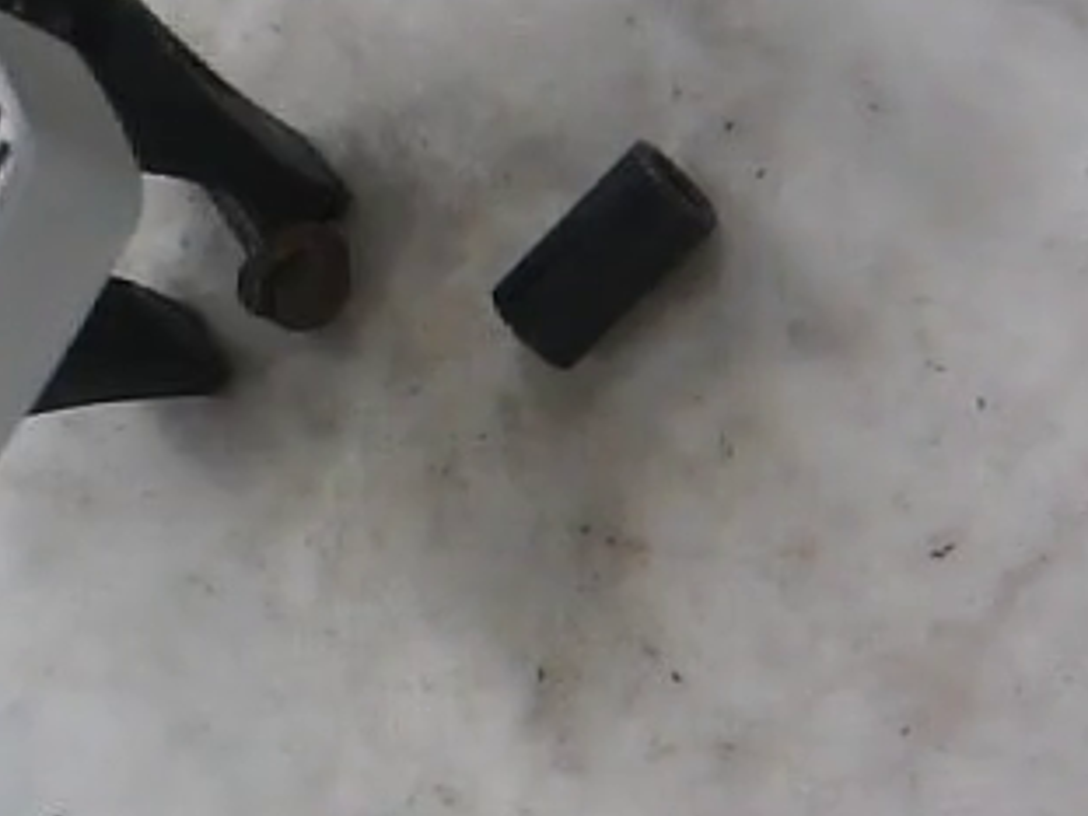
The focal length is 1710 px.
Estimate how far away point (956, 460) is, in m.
0.249
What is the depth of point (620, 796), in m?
0.272
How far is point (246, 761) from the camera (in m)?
0.307
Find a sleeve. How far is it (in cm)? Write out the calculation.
Pixel: (606, 253)
Endpoints: (522, 340), (687, 174)
Apparent size = √((687 − 522)² + (340 − 174)²) = 234 px
True size ≈ 3.6 cm
Distance from the camera = focal length × true size / apparent size = 1710 × 3.6 / 234 = 26.3 cm
